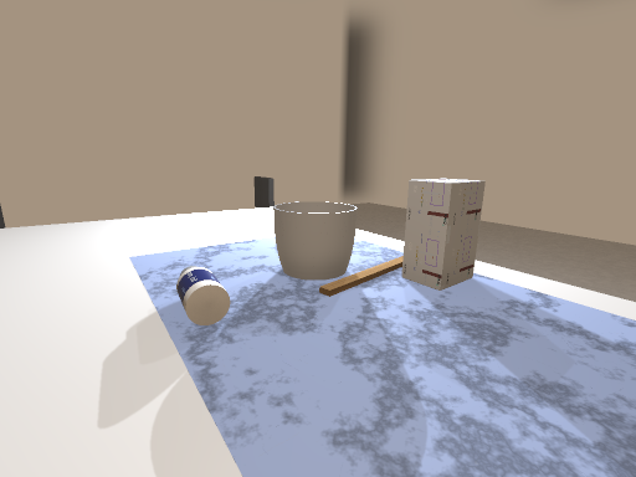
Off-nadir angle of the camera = 76°
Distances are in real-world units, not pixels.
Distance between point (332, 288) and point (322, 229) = 3.1 inches
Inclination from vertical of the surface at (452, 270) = 0°
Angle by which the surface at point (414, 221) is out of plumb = 0°
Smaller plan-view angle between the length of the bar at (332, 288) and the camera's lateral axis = 45°
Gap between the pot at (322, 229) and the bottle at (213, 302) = 4.2 inches
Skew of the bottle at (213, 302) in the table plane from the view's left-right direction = 60°
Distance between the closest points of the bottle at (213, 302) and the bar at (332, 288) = 4.7 inches
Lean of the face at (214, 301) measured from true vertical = 0°
